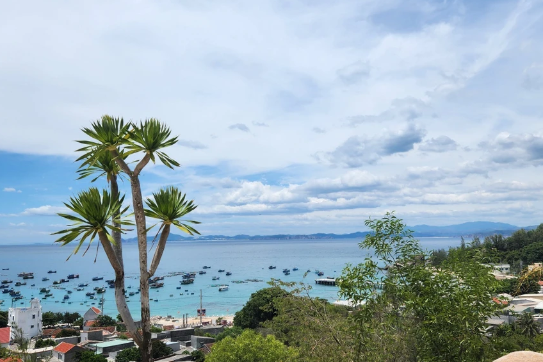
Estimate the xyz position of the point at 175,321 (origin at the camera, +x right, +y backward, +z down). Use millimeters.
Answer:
(-15975, -65401, 23251)

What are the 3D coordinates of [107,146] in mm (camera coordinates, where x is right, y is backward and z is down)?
(-3229, -7821, -674)

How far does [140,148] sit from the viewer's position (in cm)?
817

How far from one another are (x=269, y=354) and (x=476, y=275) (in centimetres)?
402

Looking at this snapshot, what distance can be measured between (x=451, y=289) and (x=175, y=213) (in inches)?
204

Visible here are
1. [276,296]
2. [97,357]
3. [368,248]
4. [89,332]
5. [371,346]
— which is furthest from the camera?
[89,332]

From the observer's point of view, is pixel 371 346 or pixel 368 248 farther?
pixel 368 248

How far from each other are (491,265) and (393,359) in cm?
229

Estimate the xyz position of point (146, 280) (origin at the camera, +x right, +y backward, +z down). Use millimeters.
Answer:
(-2485, -7846, 1985)

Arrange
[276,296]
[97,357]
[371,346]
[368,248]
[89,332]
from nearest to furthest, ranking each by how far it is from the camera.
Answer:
[371,346], [368,248], [276,296], [97,357], [89,332]

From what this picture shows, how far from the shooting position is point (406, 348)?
5667mm

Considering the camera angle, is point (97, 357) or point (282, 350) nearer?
point (282, 350)

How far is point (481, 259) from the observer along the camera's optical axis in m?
6.32

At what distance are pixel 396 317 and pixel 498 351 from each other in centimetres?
207

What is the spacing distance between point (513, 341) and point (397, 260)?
13.1m

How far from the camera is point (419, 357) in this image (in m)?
5.66

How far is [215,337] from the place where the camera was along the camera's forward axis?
1609 inches

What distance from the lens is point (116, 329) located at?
50547 mm

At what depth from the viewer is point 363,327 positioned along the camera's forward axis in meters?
5.68

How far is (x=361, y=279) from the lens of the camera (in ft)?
19.2

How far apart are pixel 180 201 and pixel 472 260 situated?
541 centimetres

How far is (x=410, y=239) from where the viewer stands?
632 centimetres

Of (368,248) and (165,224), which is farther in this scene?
(165,224)
